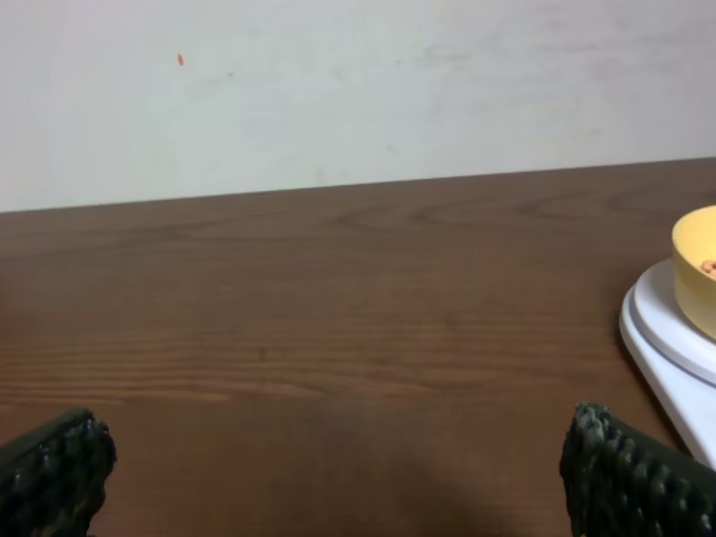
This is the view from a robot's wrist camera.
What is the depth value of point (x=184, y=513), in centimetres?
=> 25.1 cm
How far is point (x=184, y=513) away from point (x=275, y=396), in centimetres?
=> 8.9 cm
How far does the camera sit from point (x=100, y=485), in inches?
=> 3.7 in
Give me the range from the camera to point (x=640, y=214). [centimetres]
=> 49.5 cm
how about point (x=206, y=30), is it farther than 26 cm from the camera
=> yes
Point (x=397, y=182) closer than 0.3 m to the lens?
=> no
